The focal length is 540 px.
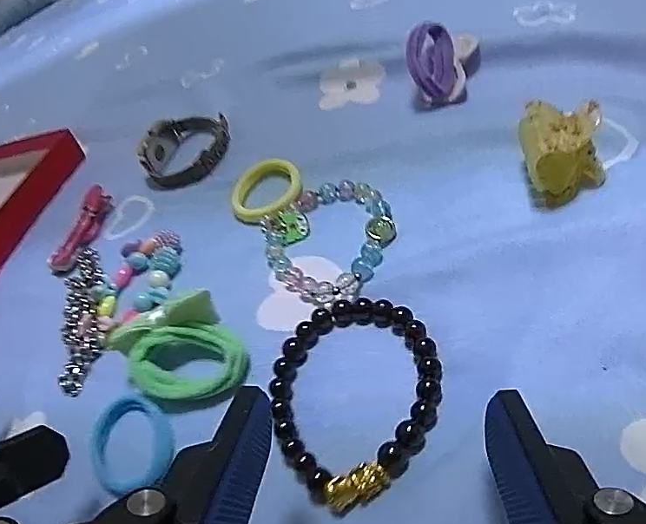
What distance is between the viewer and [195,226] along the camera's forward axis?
26.4 cm

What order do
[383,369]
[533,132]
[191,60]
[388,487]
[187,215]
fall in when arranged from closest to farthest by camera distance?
[388,487], [383,369], [533,132], [187,215], [191,60]

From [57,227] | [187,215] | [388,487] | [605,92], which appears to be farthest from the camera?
[57,227]

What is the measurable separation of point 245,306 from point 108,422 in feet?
0.236

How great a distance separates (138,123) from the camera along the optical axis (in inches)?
14.80

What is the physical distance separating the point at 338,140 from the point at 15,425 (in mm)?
214

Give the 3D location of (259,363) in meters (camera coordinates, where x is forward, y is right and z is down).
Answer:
(0.187, -0.023, 0.036)

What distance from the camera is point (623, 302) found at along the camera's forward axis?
14.7cm

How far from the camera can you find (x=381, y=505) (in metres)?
0.137

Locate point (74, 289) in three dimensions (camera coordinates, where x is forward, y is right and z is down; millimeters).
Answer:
(265, -134, 15)

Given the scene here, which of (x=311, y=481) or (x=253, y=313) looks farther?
(x=253, y=313)

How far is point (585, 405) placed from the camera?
0.131m

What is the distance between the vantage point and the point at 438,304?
0.580 feet

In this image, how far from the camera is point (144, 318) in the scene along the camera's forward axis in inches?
7.64

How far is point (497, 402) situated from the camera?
0.113 meters

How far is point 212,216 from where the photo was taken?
265 mm

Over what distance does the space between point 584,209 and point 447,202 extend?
56 mm

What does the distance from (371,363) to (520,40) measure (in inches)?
8.42

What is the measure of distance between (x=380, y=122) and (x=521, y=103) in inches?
2.85

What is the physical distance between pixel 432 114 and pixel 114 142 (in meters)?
0.241

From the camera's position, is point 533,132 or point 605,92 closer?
point 533,132

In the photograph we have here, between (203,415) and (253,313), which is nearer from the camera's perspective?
(203,415)

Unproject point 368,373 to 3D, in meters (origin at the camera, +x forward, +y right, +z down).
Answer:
(0.169, 0.014, 0.036)
